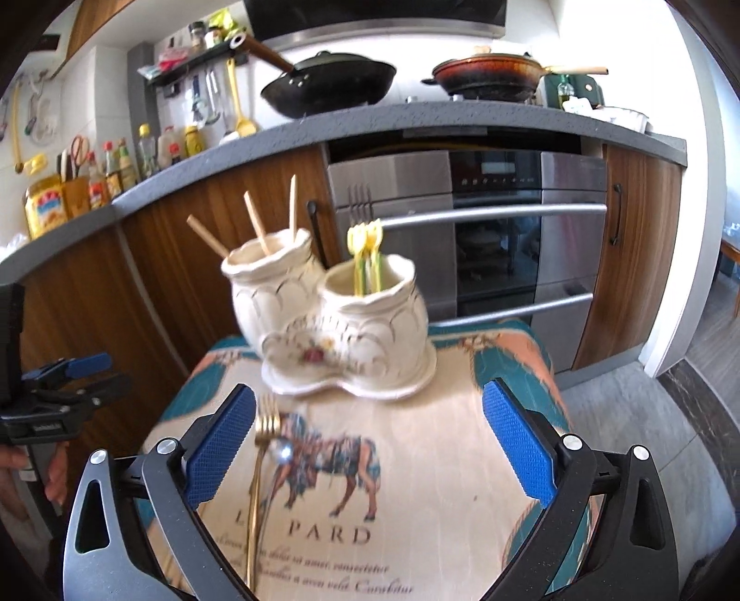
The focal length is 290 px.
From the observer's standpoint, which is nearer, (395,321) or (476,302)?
(395,321)

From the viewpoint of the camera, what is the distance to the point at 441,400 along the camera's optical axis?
0.817ft

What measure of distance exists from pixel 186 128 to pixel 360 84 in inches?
27.54

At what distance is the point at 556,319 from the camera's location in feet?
1.940

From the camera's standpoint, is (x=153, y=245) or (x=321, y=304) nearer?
(x=321, y=304)

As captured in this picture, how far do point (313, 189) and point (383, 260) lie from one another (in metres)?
0.256

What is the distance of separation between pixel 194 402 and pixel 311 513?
20.9 cm

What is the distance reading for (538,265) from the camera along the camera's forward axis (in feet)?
1.713

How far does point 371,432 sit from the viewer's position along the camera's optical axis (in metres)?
0.234

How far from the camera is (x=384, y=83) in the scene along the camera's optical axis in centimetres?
55.5

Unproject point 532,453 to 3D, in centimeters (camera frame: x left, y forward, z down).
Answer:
(-4.8, 6.6, 4.4)

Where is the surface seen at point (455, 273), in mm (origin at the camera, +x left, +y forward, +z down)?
(-162, 526, -60)

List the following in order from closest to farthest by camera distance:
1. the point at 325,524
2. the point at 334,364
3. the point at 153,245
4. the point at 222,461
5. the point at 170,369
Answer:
the point at 222,461, the point at 325,524, the point at 334,364, the point at 153,245, the point at 170,369

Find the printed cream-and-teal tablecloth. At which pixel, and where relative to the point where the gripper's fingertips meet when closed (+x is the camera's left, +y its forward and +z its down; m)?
(444, 462), offset (-0.057, 0.065, 0.086)

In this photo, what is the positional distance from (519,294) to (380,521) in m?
0.538

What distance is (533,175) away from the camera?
42.8cm

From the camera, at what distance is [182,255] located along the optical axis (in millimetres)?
472

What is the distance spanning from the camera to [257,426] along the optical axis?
0.827 feet
